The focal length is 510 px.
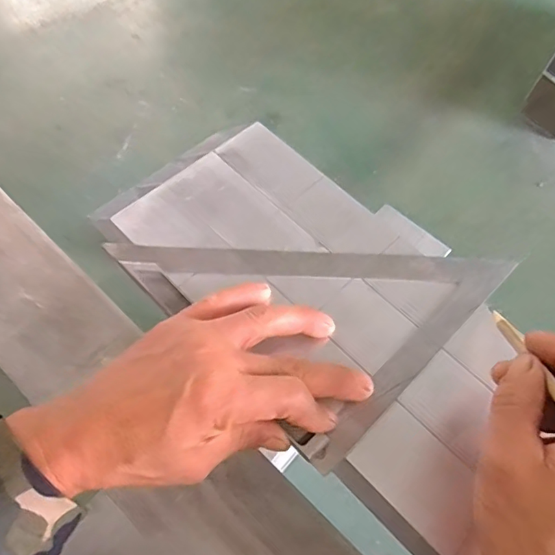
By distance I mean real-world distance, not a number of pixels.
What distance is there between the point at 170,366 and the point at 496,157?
3.560 ft

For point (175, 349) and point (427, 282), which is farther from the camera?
point (427, 282)

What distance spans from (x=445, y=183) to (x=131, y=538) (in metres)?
0.93

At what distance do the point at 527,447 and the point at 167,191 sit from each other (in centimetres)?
28.9

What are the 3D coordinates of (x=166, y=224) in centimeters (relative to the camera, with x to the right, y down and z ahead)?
(-8.2, -3.9, 37.8)

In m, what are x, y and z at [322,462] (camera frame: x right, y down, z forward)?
(0.026, 0.109, 0.301)

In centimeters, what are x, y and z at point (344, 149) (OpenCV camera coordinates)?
(14.8, -28.5, 113.8)

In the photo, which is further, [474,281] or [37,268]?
[37,268]

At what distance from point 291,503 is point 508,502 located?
0.18 metres

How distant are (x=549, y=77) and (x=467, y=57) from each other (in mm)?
226

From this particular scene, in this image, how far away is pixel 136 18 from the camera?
4.267 feet

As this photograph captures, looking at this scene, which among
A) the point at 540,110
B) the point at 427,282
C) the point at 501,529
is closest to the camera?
the point at 501,529

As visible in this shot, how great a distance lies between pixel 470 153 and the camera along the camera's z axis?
1153 mm

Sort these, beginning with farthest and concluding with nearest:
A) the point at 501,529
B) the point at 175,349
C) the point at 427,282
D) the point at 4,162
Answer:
the point at 4,162 > the point at 427,282 > the point at 175,349 > the point at 501,529

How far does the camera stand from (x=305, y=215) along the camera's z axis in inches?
15.31

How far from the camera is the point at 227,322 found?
0.31 metres

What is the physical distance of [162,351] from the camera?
284mm

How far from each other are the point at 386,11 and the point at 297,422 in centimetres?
136.9

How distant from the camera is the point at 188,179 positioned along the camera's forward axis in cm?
39.4

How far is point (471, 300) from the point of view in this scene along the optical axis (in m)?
0.36

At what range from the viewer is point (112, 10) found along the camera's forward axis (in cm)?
129.6

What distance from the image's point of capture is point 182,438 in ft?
0.85
